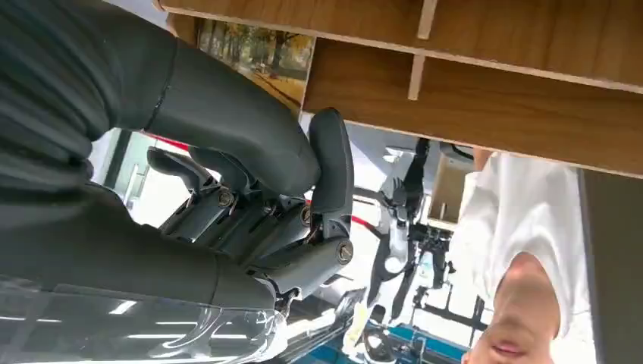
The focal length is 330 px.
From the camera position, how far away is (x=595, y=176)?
0.496 feet

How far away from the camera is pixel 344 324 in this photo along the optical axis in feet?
17.00

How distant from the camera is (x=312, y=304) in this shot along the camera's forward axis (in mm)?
7262

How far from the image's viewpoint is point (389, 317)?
5.927 feet

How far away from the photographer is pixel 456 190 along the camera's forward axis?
2460mm

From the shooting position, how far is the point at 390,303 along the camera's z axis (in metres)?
1.79
